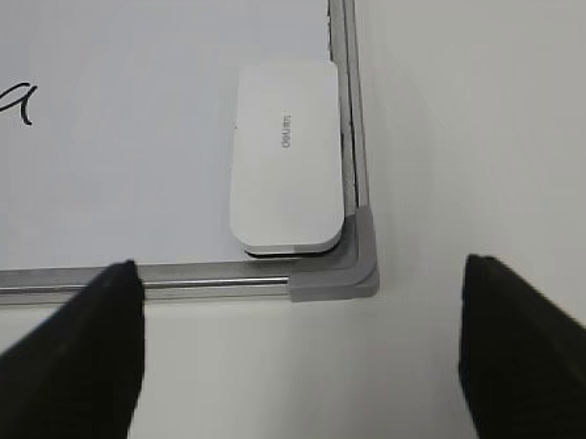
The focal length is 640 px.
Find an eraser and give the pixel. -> column 285, row 155
